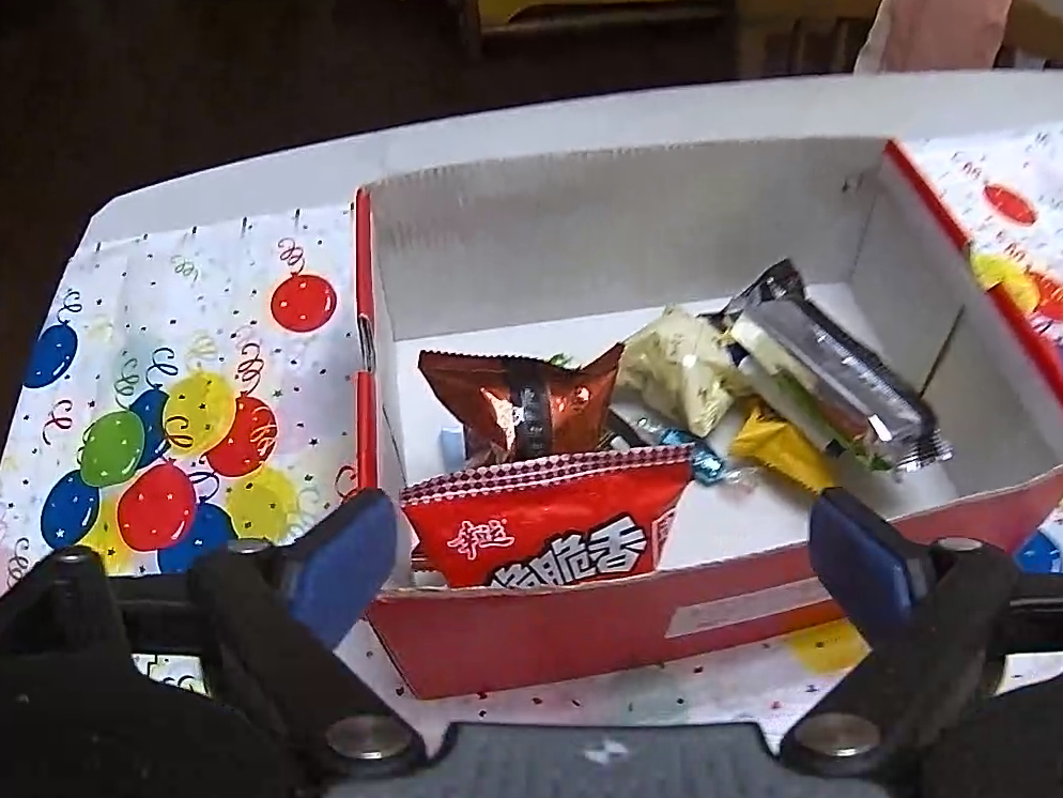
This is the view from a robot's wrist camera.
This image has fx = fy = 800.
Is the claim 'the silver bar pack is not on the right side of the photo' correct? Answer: No.
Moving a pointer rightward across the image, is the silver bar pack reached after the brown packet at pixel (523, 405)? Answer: Yes.
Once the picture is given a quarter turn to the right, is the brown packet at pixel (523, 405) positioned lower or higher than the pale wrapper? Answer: Higher.
